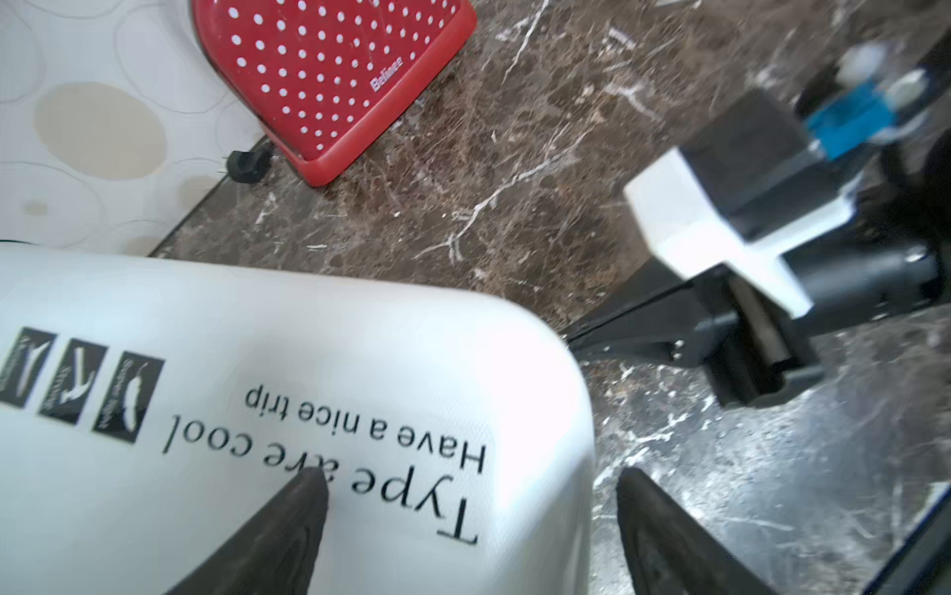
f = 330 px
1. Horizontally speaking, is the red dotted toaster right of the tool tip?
No
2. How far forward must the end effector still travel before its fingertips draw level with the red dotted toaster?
320 mm
